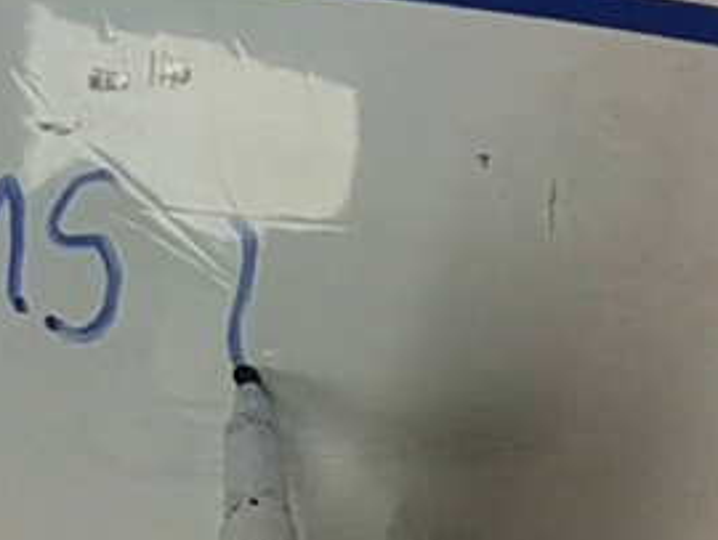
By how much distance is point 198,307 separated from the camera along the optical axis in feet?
0.454

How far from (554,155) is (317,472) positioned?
62mm

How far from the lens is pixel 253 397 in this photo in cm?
14.1

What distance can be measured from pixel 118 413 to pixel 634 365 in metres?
0.082

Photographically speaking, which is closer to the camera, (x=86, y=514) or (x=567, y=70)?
(x=567, y=70)

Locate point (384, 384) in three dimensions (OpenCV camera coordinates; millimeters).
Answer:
(4, 18, 141)

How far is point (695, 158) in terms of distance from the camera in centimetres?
12.8

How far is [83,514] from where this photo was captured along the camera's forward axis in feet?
0.495

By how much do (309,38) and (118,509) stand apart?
8.5 centimetres

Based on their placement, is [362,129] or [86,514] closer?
[362,129]

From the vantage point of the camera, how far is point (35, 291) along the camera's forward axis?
13.9 cm

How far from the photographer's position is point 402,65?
0.414ft

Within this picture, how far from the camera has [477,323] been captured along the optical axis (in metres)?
0.137

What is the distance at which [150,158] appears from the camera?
0.433ft

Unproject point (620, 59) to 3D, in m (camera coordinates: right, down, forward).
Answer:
(0.037, -0.029, 0.124)

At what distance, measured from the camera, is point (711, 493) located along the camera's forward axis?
5.66 inches

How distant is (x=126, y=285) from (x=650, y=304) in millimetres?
80

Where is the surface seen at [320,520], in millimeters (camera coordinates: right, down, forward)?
(-6, 41, 148)

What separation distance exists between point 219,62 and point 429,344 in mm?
52

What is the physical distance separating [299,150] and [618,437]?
0.067m
